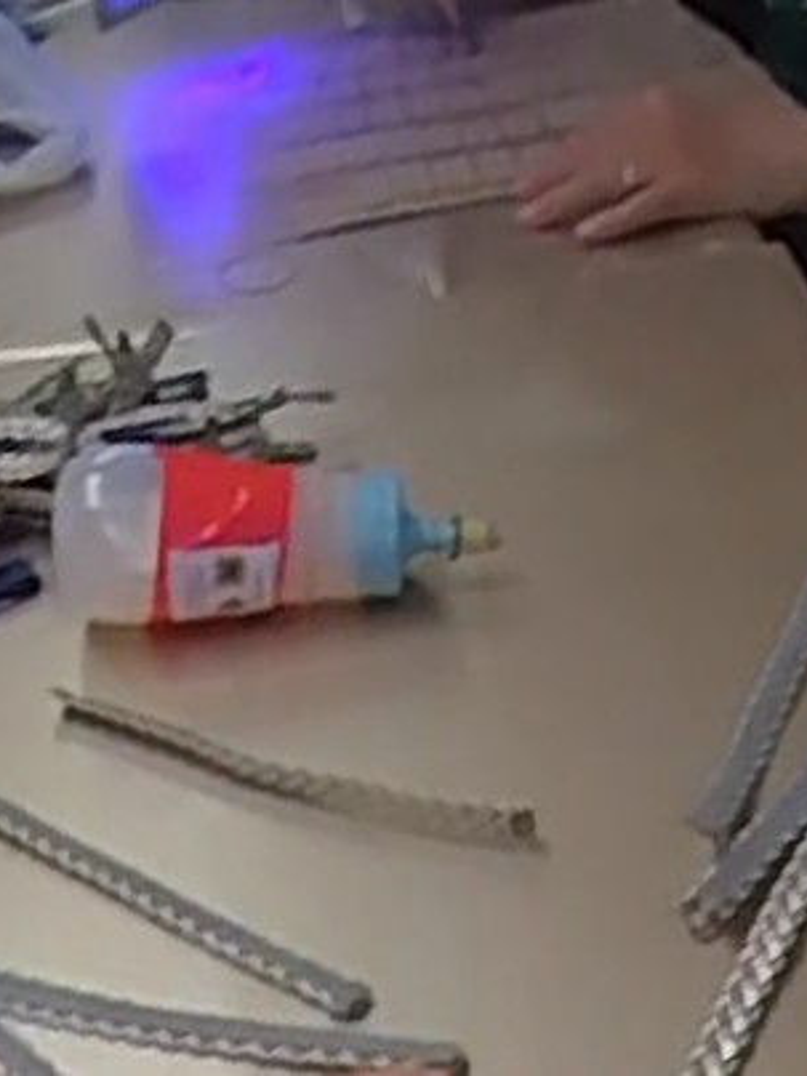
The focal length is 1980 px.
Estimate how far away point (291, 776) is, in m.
0.645
